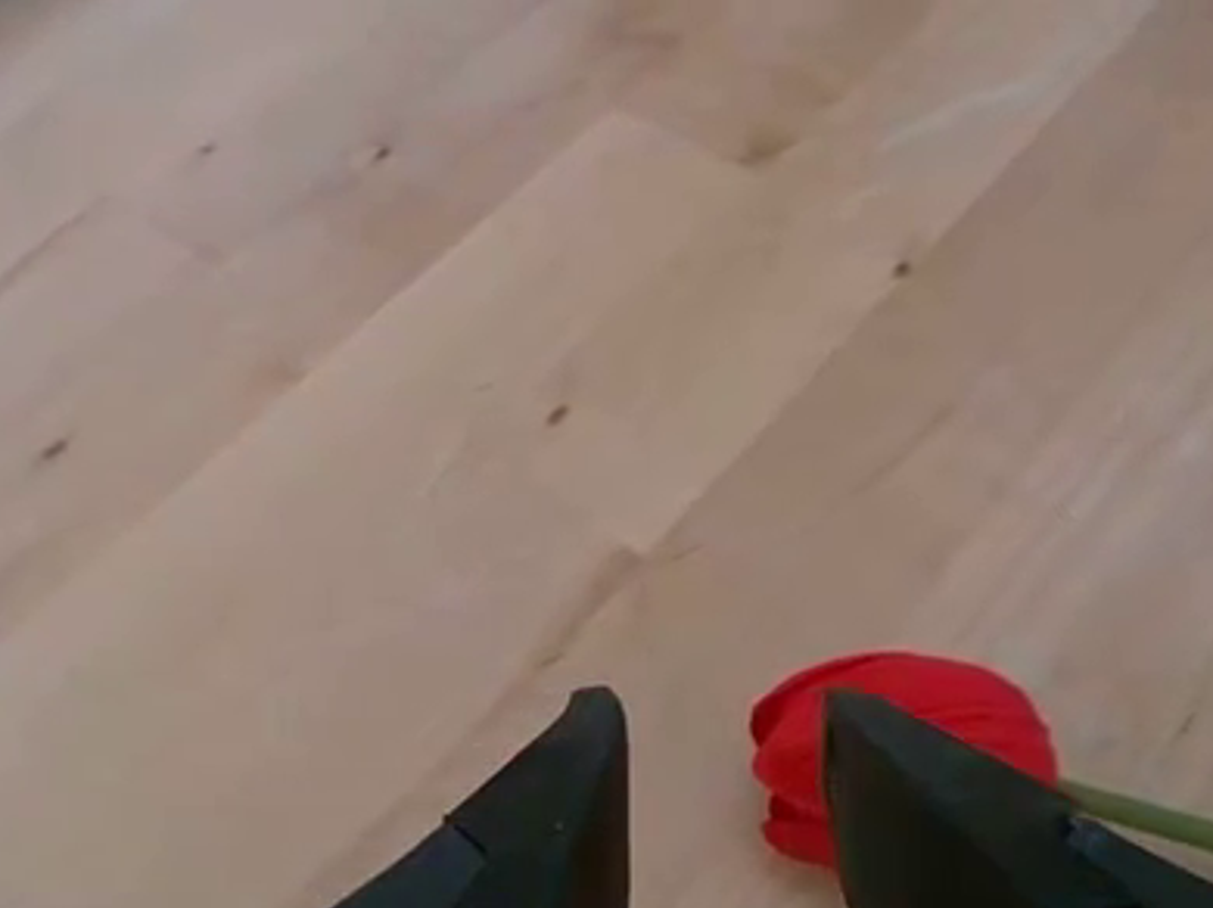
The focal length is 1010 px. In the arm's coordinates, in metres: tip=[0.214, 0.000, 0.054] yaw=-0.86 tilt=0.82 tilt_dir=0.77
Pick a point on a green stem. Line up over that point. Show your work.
Green stem: pixel (1192, 831)
Where the gripper would land: (709, 866)
Offset right in the image ~ 0.080 m
Offset up in the image ~ 0.004 m
Image right, in the arm's axes = (cos(yaw), sin(yaw)) = (cos(-0.86), sin(-0.86)) = (0.652, -0.758)
Image up, in the arm's axes = (-sin(yaw), cos(yaw)) = (0.758, 0.652)
Move = offset right * image right + offset up * image up = 0.080 * (0.652, -0.758) + 0.004 * (0.758, 0.652) = (0.055, -0.058) m
Goal = tip + move = (0.214, 0.000) + (0.055, -0.058) = (0.269, -0.058) m
Length of the move = sqrt(0.055**2 + (-0.058)**2) = 0.080 m
Lined up to begin with (within 0.02 m)? 0.080 >= 0.02, so no
